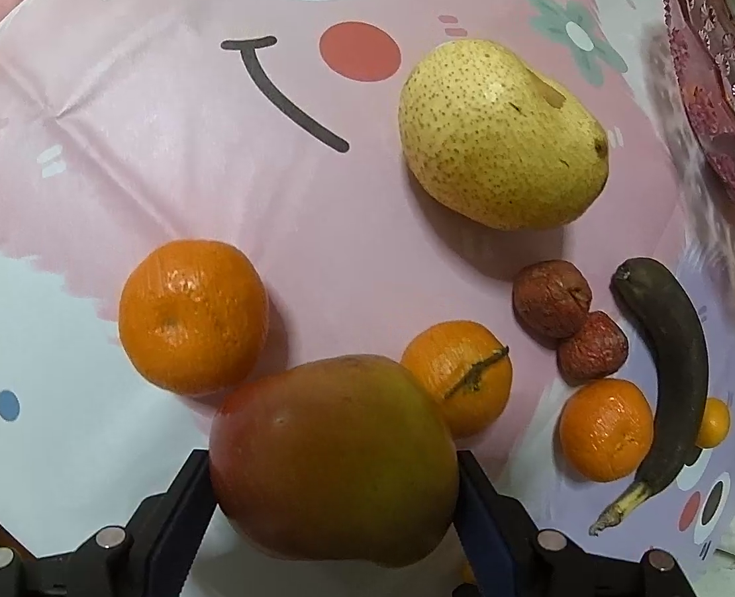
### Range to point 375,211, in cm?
Around 14.4 centimetres

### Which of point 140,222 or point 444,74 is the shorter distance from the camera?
Point 444,74

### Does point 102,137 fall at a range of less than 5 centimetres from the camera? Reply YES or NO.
NO

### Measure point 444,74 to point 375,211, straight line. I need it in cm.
Around 5.7 centimetres

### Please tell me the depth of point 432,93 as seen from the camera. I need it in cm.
Around 10.5 centimetres

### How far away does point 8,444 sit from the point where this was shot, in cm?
Around 10.4 centimetres

